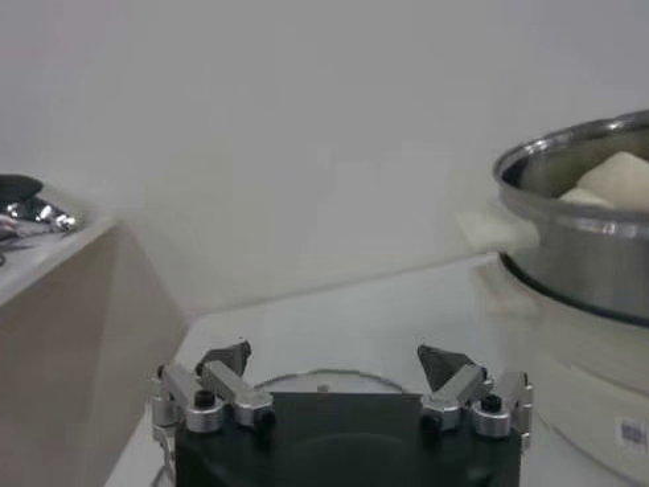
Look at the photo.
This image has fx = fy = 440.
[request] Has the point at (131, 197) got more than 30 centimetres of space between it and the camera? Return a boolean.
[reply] True
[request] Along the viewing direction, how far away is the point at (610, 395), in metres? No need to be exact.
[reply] Depth: 0.30 metres.
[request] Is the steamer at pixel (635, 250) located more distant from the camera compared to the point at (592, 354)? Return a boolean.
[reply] False
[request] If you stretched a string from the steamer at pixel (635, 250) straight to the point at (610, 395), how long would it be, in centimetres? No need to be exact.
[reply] Around 12 centimetres, point to point.
